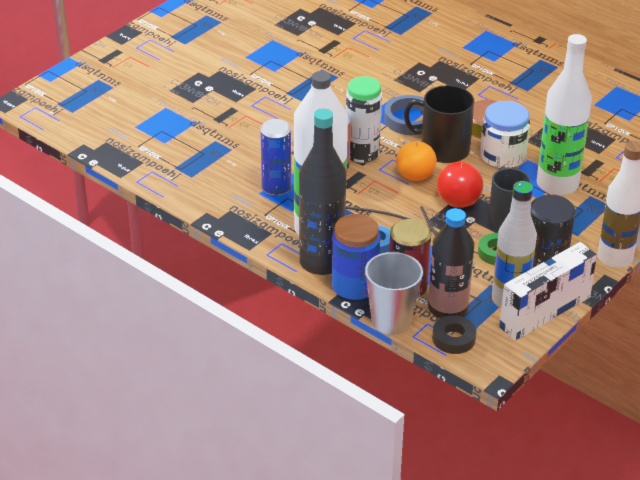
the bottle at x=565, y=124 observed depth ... 262 centimetres.
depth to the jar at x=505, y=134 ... 272 centimetres.
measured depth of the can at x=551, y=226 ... 250 centimetres.
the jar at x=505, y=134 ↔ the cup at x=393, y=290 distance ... 49 centimetres.
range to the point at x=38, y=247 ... 245 centimetres.
